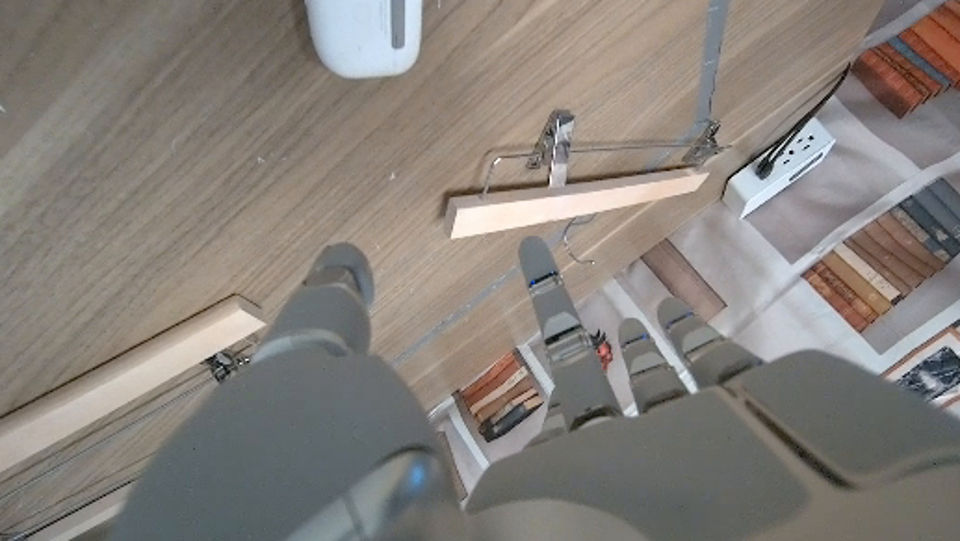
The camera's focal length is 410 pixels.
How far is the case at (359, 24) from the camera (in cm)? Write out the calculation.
Real size: about 4.2 cm
Edges: (309, 24), (420, 24)
Size in the image = 420 - 309 = 111 px
Distance from the camera = focal length * real size / size in the image = 410 * 4.2 / 111 = 15.5 cm
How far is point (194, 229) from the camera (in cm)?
21.7
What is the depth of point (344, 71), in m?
0.173
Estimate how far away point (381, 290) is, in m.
0.360
